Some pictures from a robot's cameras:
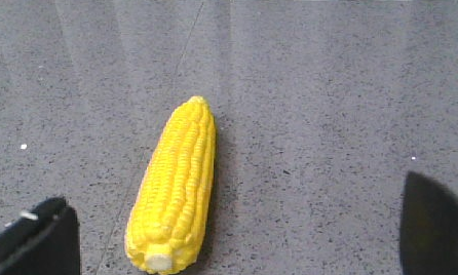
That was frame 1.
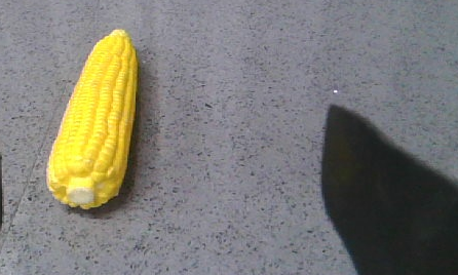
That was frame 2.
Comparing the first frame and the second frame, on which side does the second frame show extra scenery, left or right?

Right

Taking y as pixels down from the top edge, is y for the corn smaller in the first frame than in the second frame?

No

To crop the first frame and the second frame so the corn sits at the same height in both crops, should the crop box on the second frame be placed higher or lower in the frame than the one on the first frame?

Higher

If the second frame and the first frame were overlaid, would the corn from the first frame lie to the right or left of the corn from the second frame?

Right

